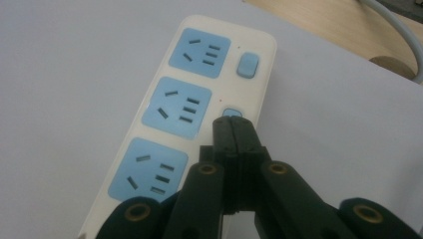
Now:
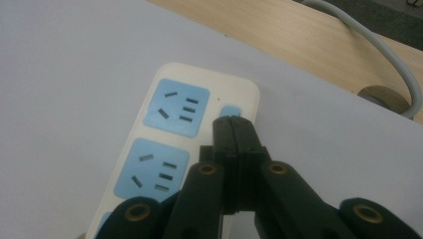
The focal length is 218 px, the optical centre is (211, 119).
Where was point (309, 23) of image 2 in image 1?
out of view
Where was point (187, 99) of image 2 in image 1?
[209, 46]
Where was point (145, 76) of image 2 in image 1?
[165, 33]
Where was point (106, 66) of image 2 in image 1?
[127, 22]
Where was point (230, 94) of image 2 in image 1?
[250, 44]
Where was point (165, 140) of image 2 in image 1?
[188, 80]
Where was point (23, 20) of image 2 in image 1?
out of view
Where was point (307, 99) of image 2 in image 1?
[319, 60]
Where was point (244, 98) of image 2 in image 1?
[263, 48]
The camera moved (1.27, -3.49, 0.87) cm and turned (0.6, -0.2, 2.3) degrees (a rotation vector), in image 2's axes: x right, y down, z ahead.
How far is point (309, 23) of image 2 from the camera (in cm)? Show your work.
Same point in image 1: out of view, so can't triangulate
Depth ≈ 23.2 cm
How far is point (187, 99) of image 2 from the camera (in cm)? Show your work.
Same point in image 1: (209, 46)
Lens distortion: small
Corrected for the turn = (209, 46) rotated by (-0.6, 0.2, -2.3) degrees = (207, 49)
Parallax in y = 49 − 99 = -50 px
Pixels from centre = 49 − 119 = -70 px
Depth = (focal length × move down − pixels from centre × move ahead) / parallax = (218 × (-3.49) − (-70) × 0.87) / (-50) = (-760.82 − (-60.9)) / (-50) = -699.92 / (-50) = 14.0 cm
